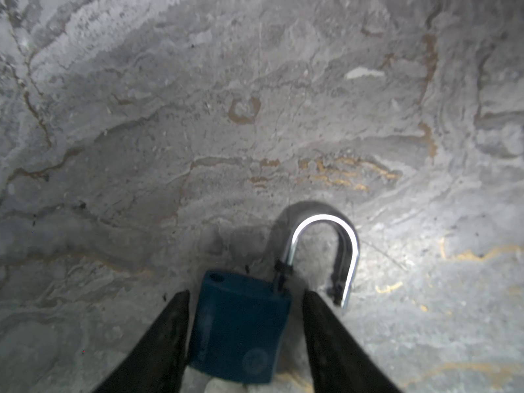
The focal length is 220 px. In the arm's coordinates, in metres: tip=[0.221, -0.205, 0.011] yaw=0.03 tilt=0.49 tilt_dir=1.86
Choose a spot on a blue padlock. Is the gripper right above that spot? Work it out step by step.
Blue padlock: at (239, 330)
Spot straight below the gripper: (245, 310)
Error right in the picture ≈ 0.000 m
Error up in the picture ≈ 0.000 m
Picture right, in the arm's axes = (cos(yaw), sin(yaw)) = (cos(0.03), sin(0.03)) = (1.000, 0.030)
Picture up, in the arm's axes = (-sin(yaw), cos(yaw)) = (-0.030, 1.000)
Move = error right * picture right + error up * picture up = 0.000 * (1.000, 0.030) + 0.000 * (-0.030, 1.000) = (0.000, 0.000) m
New position = tip + move = (0.221, -0.205) + (0.000, 0.000) = (0.221, -0.205) m
Distance to move = sqrt(0.000^2 + 0.000^2) = 0.000 m
Lined up (within 0.02 m)? 0.000 < 0.02, so yes
